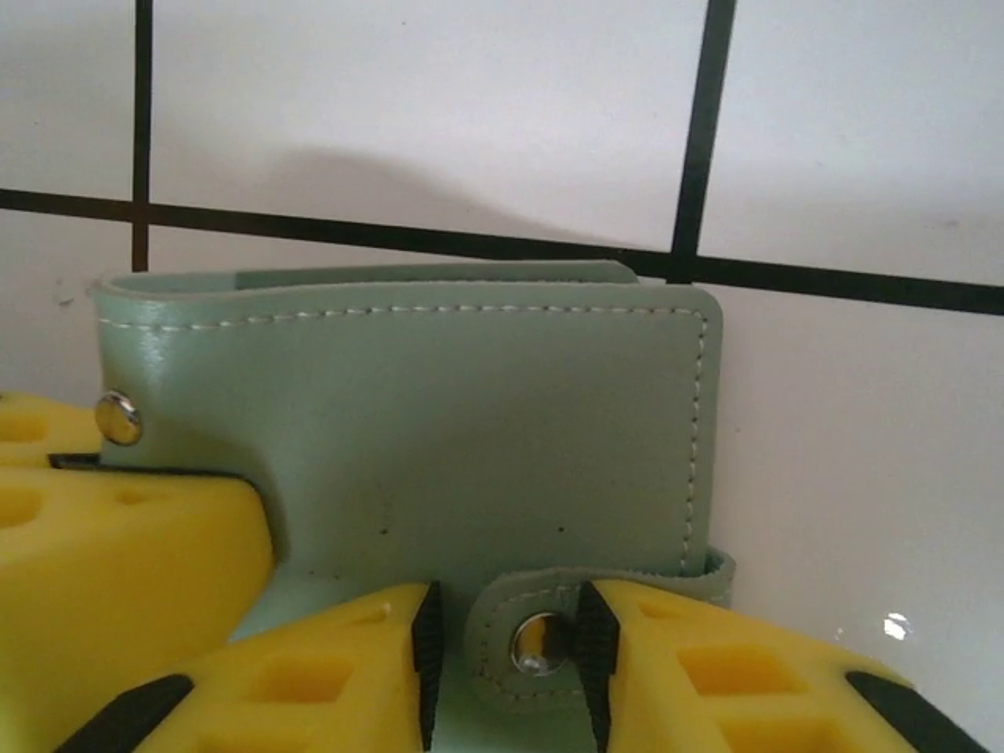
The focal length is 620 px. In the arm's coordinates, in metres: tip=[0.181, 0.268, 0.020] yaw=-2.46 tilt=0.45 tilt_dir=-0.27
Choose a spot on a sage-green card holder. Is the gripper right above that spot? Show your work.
Sage-green card holder: pixel (490, 430)
Going straight down, the gripper lands at: (515, 611)
Error right in the picture ≈ -0.001 m
Error up in the picture ≈ 0.029 m
Picture right, in the arm's axes = (cos(yaw), sin(yaw)) = (cos(-2.46), sin(-2.46)) = (-0.777, -0.630)
Picture up, in the arm's axes = (-sin(yaw), cos(yaw)) = (0.630, -0.777)
Move = error right × picture right + error up × picture up = -0.001 × (-0.777, -0.630) + 0.029 × (0.630, -0.777) = (0.019, -0.022) m
Target = tip + move = (0.181, 0.268) + (0.019, -0.022) = (0.200, 0.246) m
Distance to move = √(0.019² + (-0.022)²) = 0.029 m
Lined up (within 0.02 m)? 0.029 ≥ 0.02, so no
